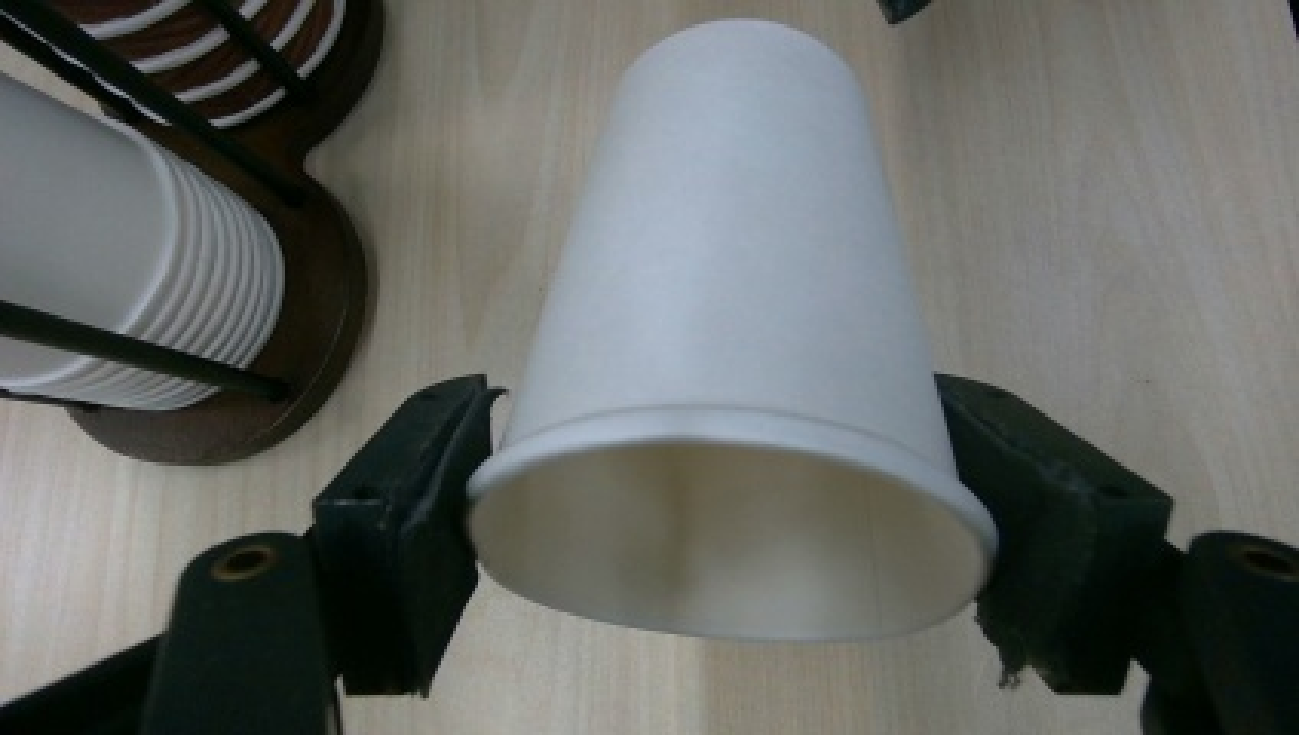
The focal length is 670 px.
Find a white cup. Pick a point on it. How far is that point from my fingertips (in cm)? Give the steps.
Where the fingertips would meet: pixel (705, 412), depth ≈ 11.4 cm
White cup: pixel (773, 424), depth ≈ 5.7 cm
Forward = object depth − fingertip depth = 5.7 − 11.4 = -5.7 cm
Right of the fingertips ≈ 0.1 cm
Down from the fingertips ≈ -0.3 cm
Straight-line distance = √(forward² + right² + down²) = √((-5.7)² + 0.1² + (-0.3)²) = 5.7 cm
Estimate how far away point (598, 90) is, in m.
0.226
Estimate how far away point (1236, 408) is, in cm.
18.1
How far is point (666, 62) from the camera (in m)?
0.097
